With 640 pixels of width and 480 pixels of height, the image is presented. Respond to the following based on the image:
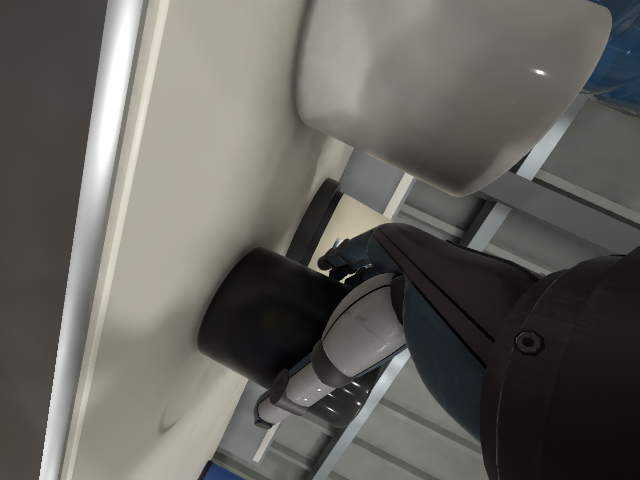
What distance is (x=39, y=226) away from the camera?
51 mm

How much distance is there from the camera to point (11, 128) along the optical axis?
47mm

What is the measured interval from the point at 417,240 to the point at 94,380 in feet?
0.364

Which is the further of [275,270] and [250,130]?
[275,270]

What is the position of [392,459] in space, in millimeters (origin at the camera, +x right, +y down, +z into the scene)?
(292, 884, 938)

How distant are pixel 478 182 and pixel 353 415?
0.126 metres

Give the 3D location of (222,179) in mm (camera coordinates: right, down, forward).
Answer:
(-35, -22, 84)

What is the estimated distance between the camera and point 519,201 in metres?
0.586

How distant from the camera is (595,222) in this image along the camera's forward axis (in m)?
0.571

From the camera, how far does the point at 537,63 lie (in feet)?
0.242

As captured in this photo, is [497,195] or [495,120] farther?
[497,195]

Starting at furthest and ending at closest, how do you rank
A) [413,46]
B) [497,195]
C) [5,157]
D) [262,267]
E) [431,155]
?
[497,195], [262,267], [431,155], [413,46], [5,157]

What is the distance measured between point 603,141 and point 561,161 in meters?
0.100

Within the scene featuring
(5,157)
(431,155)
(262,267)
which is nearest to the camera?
(5,157)

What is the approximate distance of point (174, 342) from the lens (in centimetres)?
10.8

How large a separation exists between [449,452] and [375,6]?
1.315 m

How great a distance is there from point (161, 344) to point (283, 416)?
6.1 centimetres

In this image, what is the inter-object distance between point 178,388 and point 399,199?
55.0 cm

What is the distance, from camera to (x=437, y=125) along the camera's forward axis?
0.089 metres

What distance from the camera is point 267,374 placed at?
0.122m

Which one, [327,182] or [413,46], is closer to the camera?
[413,46]

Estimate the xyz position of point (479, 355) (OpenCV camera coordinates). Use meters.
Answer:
(0.032, 0.023, 0.046)

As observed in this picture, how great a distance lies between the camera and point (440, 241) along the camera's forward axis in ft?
0.276
